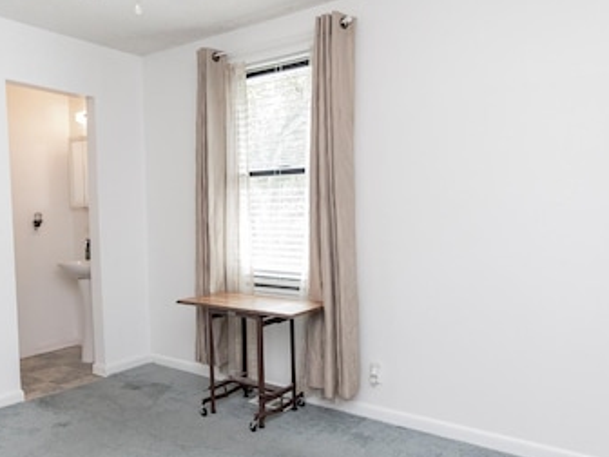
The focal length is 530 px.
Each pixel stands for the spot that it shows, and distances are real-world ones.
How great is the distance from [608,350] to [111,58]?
12.8 feet

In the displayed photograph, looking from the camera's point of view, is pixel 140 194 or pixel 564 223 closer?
pixel 564 223

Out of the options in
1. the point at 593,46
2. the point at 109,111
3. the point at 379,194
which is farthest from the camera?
the point at 109,111

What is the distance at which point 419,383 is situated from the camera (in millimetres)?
3142

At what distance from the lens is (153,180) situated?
14.4 ft

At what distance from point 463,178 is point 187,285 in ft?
7.58

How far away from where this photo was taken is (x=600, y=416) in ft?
8.62

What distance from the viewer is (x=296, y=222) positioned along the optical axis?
11.8 feet

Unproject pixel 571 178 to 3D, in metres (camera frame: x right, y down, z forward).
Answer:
(1.29, -0.24, 2.69)

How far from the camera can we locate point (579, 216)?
8.78 feet

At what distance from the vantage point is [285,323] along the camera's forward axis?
12.1ft

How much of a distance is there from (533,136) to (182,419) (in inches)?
102

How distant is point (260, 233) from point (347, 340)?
1035 millimetres

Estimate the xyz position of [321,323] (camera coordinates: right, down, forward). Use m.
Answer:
(0.10, 0.60, 3.32)

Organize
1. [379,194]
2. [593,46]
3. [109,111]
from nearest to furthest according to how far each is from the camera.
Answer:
[593,46], [379,194], [109,111]

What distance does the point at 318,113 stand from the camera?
3.31 metres

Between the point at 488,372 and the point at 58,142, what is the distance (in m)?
4.27

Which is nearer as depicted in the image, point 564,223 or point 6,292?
point 564,223

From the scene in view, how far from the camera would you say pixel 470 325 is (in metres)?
2.97

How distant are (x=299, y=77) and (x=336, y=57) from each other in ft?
1.32

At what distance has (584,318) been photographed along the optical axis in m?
2.67

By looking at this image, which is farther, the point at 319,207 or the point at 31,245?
the point at 31,245

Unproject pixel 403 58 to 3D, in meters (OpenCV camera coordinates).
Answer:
(0.56, -0.98, 3.16)
